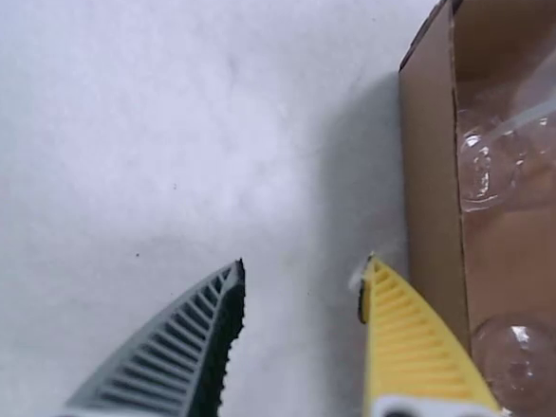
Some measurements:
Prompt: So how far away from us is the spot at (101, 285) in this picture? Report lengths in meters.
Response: 0.163 m

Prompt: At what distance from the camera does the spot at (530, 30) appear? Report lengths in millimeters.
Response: 140 mm

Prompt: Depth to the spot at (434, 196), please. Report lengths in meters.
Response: 0.135 m

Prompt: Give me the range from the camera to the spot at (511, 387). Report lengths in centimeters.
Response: 16.2 cm

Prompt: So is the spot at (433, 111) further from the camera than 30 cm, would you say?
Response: nope

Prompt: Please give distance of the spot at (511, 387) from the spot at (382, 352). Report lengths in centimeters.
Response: 9.7 cm

